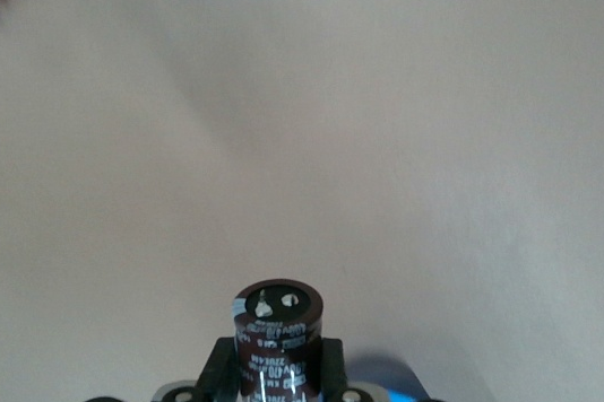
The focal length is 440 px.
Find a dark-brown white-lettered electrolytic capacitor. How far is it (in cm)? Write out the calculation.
Position in the image: (277, 328)
Opposite edges: (236, 356), (319, 356)
Size in the image = 319 − 236 = 83 px
Real size ≈ 2.7 cm
Depth = focal length × real size / size in the image = 440 × 2.7 / 83 = 14.3 cm
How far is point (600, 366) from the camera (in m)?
0.324
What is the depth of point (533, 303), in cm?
31.3
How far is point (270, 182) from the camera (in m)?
0.307
